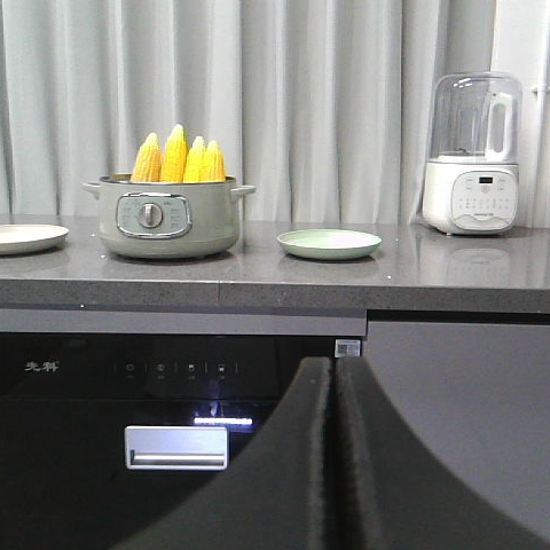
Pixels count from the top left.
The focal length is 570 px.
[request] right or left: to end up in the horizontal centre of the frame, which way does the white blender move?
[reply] Left.
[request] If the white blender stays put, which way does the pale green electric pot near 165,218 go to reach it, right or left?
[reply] Right.
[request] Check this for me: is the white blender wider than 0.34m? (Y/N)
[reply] N.
